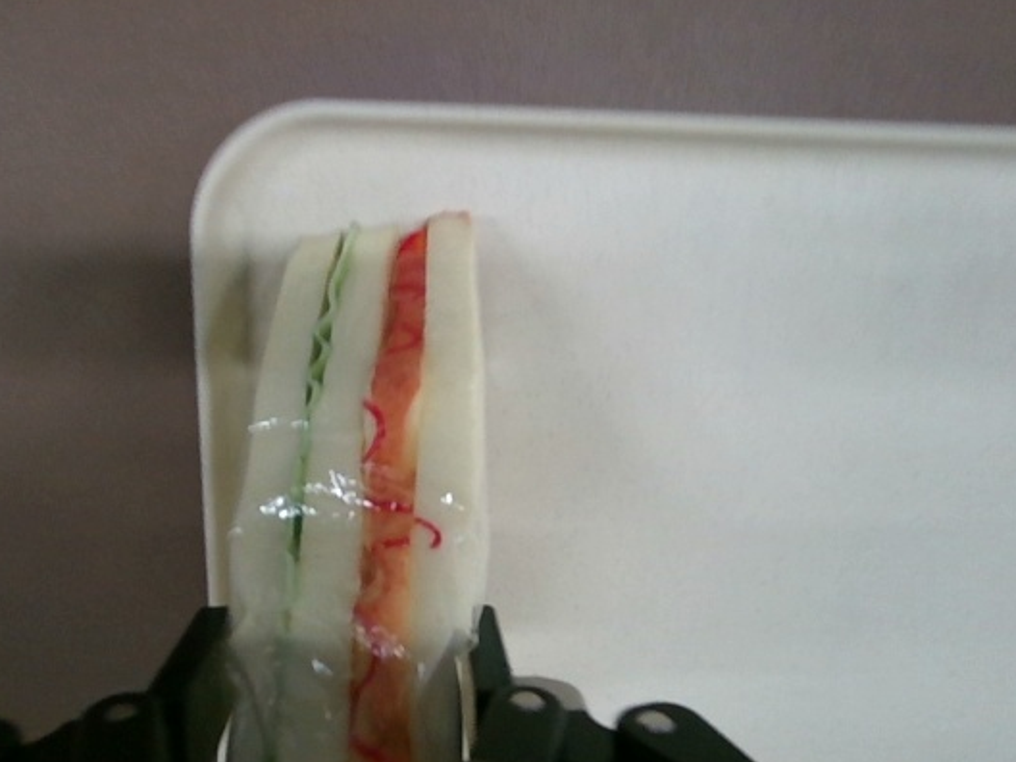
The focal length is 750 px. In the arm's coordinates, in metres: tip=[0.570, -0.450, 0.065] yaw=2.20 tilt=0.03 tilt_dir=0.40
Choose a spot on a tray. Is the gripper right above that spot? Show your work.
Tray: pixel (772, 335)
Spot straight below the gripper: (390, 627)
Error right in the picture: about 0.105 m
Error up in the picture: about 0.056 m
Picture right, in the arm's axes = (cos(yaw), sin(yaw)) = (cos(2.20), sin(2.20)) = (-0.589, 0.808)
Picture up, in the arm's axes = (-sin(yaw), cos(yaw)) = (-0.808, -0.589)
Move = error right * picture right + error up * picture up = 0.105 * (-0.589, 0.808) + 0.056 * (-0.808, -0.589) = (-0.107, 0.052) m
New position = tip + move = (0.570, -0.450) + (-0.107, 0.052) = (0.463, -0.398) m
Length of the move = sqrt((-0.107)^2 + 0.052^2) = 0.119 m
Lined up (within 0.02 m)? 0.119 >= 0.02, so no
